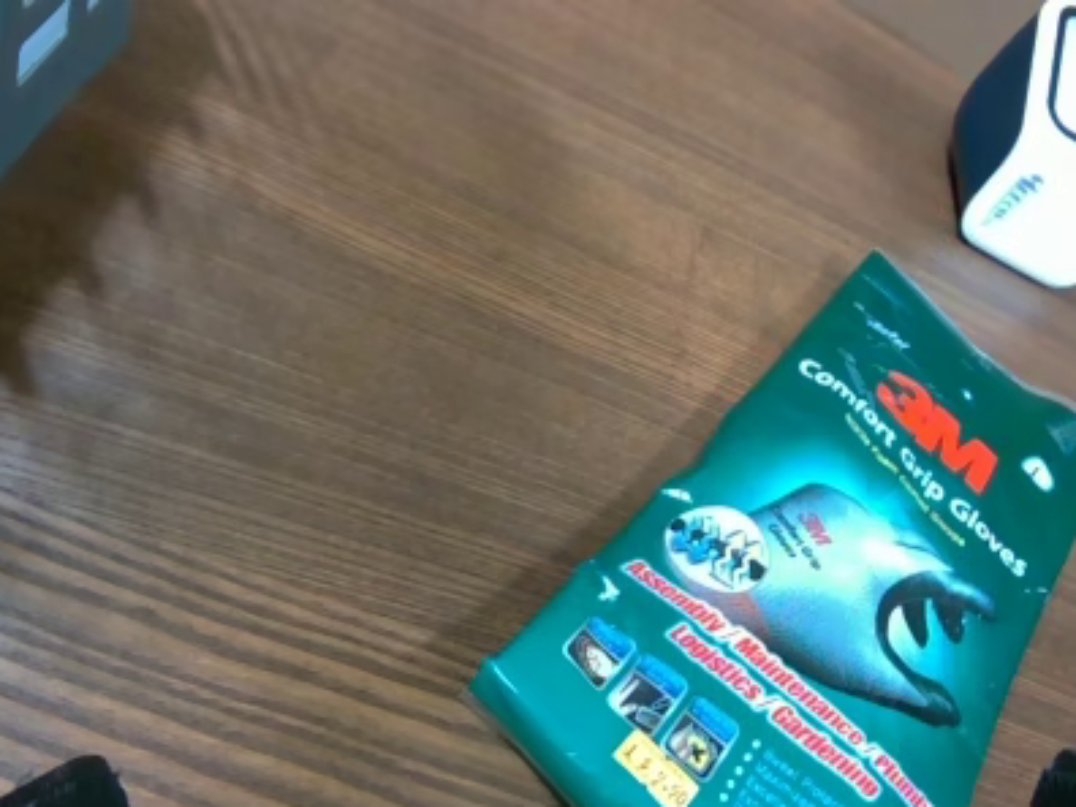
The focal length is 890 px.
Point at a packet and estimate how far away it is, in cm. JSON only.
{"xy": [743, 691], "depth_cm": 23.5}
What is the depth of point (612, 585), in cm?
23.9
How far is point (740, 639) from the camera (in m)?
0.24
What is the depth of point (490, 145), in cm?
35.0
